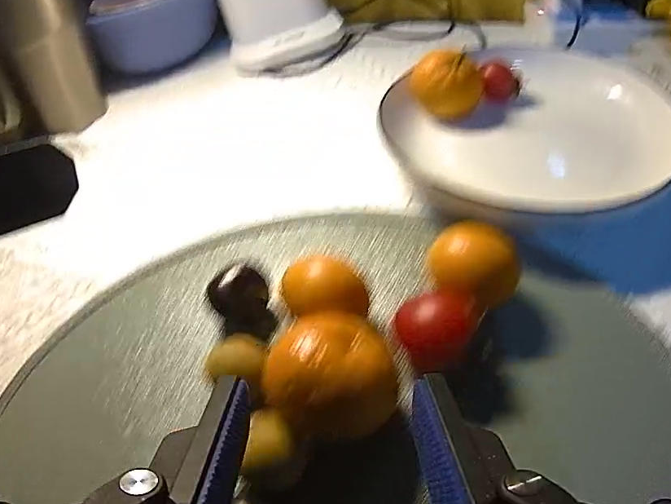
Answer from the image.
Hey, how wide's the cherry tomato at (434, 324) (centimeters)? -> About 2.8 cm.
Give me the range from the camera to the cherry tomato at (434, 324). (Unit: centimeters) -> About 16.8 cm from the camera.
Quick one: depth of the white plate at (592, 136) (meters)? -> Roughly 0.263 m from the viewpoint.
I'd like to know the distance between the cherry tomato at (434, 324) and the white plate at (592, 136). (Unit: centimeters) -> 17.9 cm
